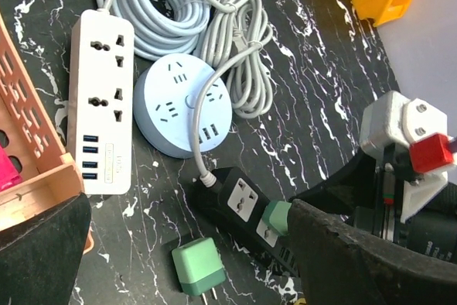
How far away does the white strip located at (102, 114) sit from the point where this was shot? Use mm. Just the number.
284
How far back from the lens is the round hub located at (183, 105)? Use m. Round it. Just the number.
0.34
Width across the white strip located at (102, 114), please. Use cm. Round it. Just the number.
5
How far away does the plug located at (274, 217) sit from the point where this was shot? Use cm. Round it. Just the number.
34
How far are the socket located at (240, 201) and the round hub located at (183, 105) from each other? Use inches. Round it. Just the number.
4
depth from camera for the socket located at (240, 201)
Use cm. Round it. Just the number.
34
